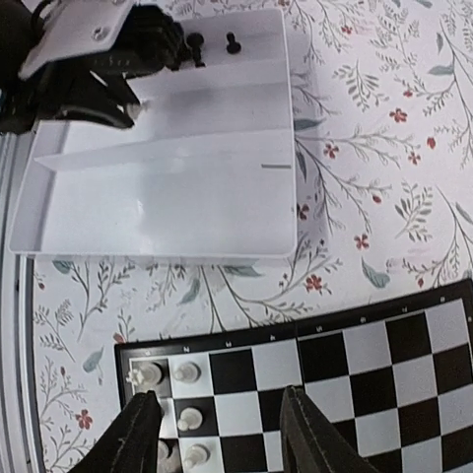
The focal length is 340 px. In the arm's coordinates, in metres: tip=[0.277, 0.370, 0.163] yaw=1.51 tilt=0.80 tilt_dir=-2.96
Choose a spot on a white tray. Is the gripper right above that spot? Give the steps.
White tray: pixel (195, 182)
Where the gripper would land: (265, 369)
Gap right in the picture ≈ -0.054 m
Gap up in the picture ≈ 0.156 m
Picture right, in the arm's axes = (cos(yaw), sin(yaw)) = (cos(1.51), sin(1.51)) = (0.061, 0.998)
Picture up, in the arm's axes = (-sin(yaw), cos(yaw)) = (-0.998, 0.061)
Move = gap right * picture right + gap up * picture up = -0.054 * (0.061, 0.998) + 0.156 * (-0.998, 0.061) = (-0.159, -0.044) m
New position = tip + move = (0.277, 0.370) + (-0.159, -0.044) = (0.118, 0.326) m
Distance to move = sqrt((-0.159)^2 + (-0.044)^2) = 0.165 m
Lined up (within 0.02 m)? 0.165 >= 0.02, so no
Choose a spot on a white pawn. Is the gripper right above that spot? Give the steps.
White pawn: pixel (197, 453)
Where the gripper would land: (265, 369)
Gap right in the picture ≈ -0.049 m
Gap up in the picture ≈ -0.063 m
Picture right, in the arm's axes = (cos(yaw), sin(yaw)) = (cos(1.51), sin(1.51)) = (0.061, 0.998)
Picture up, in the arm's axes = (-sin(yaw), cos(yaw)) = (-0.998, 0.061)
Move = gap right * picture right + gap up * picture up = -0.049 * (0.061, 0.998) + (-0.063) * (-0.998, 0.061) = (0.060, -0.053) m
New position = tip + move = (0.277, 0.370) + (0.060, -0.053) = (0.337, 0.317) m
Distance to move = sqrt(0.060^2 + (-0.053)^2) = 0.080 m
Lined up (within 0.02 m)? 0.080 >= 0.02, so no
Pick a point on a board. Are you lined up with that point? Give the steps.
Board: pixel (394, 370)
Where the gripper would land: (265, 369)
Gap right in the picture ≈ 0.091 m
Gap up in the picture ≈ -0.009 m
Picture right, in the arm's axes = (cos(yaw), sin(yaw)) = (cos(1.51), sin(1.51)) = (0.061, 0.998)
Picture up, in the arm's axes = (-sin(yaw), cos(yaw)) = (-0.998, 0.061)
Move = gap right * picture right + gap up * picture up = 0.091 * (0.061, 0.998) + (-0.009) * (-0.998, 0.061) = (0.015, 0.090) m
New position = tip + move = (0.277, 0.370) + (0.015, 0.090) = (0.292, 0.460) m
Distance to move = sqrt(0.015^2 + 0.090^2) = 0.091 m
Lined up (within 0.02 m)? 0.091 >= 0.02, so no
